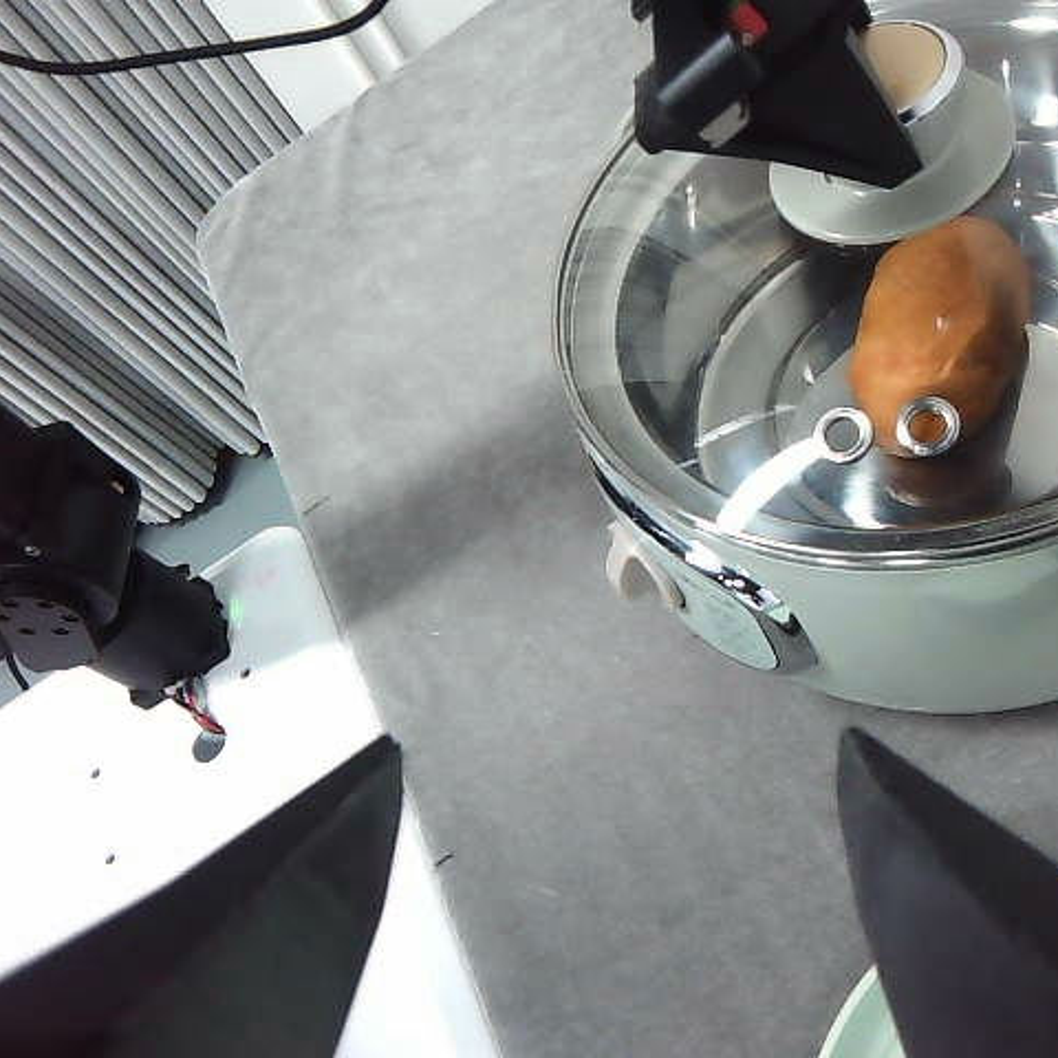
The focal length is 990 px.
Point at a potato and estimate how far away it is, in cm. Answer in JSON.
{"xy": [942, 325], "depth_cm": 33.5}
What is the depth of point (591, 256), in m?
0.368
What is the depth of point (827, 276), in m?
0.436
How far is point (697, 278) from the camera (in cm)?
41.0
